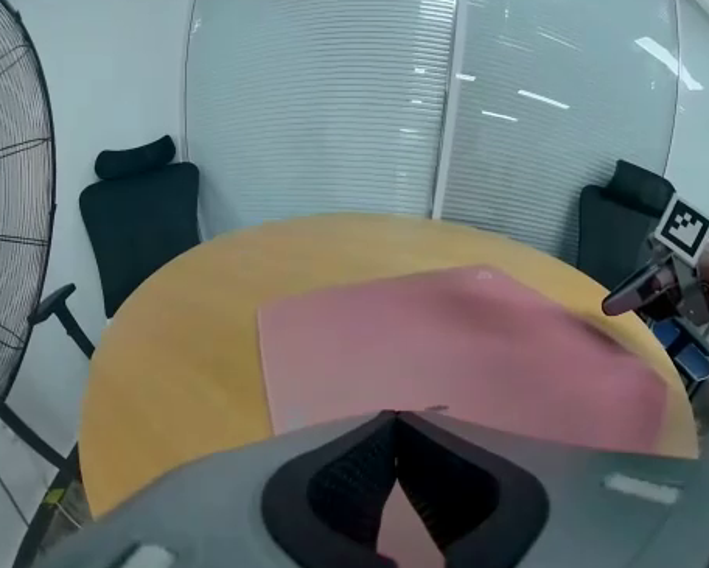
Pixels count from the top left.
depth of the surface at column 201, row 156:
90.6 cm.
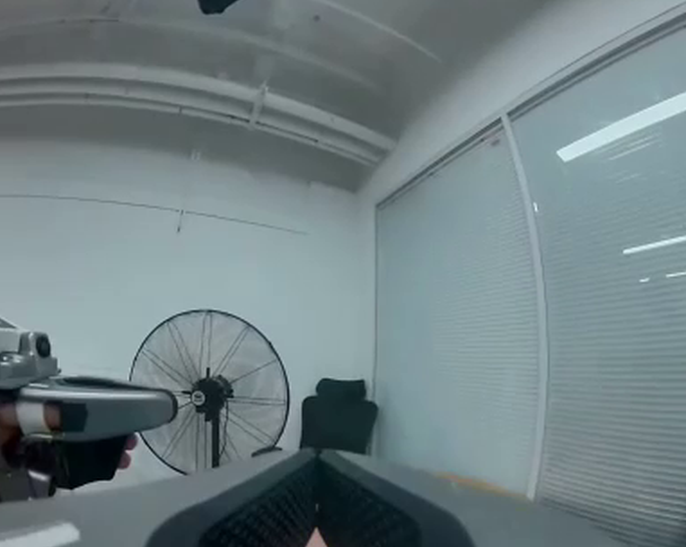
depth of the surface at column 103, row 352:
121.6 cm.
